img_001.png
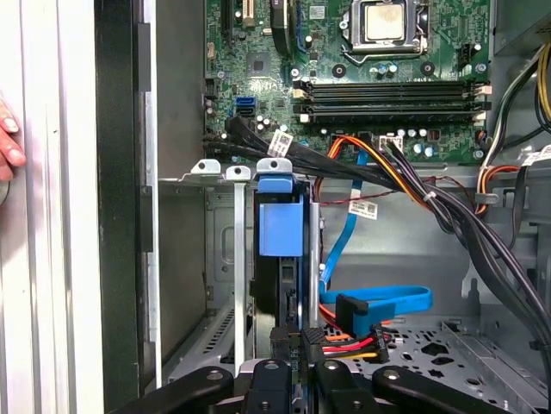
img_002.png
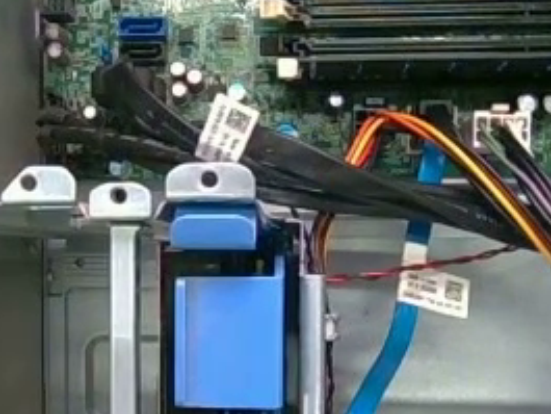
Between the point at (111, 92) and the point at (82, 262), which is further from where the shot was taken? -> the point at (82, 262)
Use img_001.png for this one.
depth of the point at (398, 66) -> 294 millimetres
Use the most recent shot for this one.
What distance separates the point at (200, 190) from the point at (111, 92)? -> 114 millimetres
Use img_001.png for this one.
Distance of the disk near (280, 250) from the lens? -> 170 millimetres
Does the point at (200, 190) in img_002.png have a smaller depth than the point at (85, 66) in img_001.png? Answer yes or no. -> yes
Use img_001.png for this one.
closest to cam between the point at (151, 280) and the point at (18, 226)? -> the point at (151, 280)
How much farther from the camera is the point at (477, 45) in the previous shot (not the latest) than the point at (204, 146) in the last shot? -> 41 millimetres
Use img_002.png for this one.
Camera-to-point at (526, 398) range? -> 314 millimetres
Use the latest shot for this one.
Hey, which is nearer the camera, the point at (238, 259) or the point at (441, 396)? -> the point at (238, 259)
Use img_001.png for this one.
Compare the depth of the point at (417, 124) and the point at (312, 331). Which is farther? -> the point at (417, 124)
